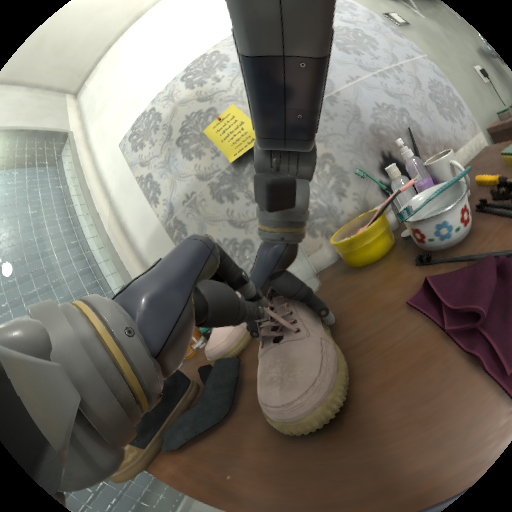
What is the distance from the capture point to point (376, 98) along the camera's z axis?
1.032 ft

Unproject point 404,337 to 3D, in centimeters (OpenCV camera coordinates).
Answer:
(15.3, 8.4, 14.2)

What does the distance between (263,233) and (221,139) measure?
0.394m

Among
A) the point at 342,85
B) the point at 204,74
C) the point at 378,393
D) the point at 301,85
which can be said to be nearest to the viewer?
the point at 301,85

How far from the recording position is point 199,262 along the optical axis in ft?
0.357

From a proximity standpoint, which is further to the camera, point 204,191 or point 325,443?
point 204,191

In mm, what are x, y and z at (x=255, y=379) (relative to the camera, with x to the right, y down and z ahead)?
(-1, 185, 244)

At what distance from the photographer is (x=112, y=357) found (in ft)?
0.142

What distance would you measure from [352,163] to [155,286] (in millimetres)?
490

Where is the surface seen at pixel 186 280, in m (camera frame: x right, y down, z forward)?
(-0.035, 0.012, 0.091)

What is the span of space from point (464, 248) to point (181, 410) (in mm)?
502

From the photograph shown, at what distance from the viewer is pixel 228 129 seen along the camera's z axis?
0.440 m

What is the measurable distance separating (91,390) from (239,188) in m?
0.501

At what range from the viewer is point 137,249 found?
62.9 centimetres

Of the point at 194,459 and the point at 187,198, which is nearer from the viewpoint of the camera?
the point at 194,459

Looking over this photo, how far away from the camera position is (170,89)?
43.5cm

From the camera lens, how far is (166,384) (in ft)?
0.811

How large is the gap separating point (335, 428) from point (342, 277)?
302mm

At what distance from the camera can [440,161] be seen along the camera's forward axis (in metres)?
0.206

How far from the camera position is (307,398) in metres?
0.112

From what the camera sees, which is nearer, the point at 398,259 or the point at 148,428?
the point at 148,428

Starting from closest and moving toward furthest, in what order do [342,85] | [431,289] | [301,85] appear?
[301,85], [431,289], [342,85]

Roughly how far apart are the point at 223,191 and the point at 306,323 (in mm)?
416
